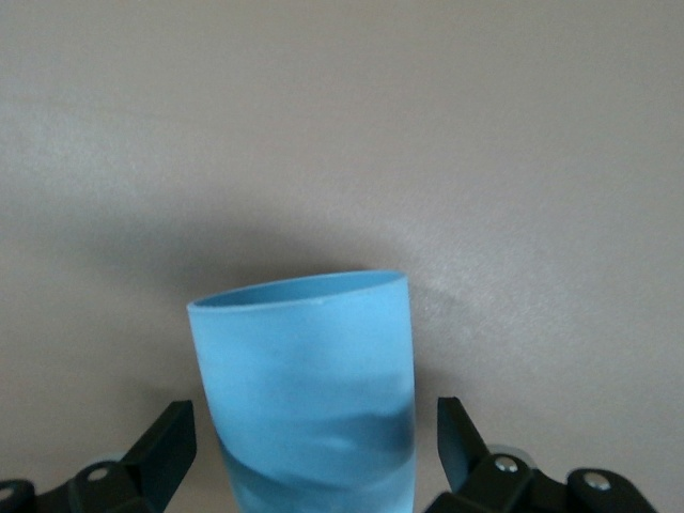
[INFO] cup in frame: Yes.
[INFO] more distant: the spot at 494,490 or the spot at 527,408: The spot at 527,408.
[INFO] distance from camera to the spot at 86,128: 194 millimetres.
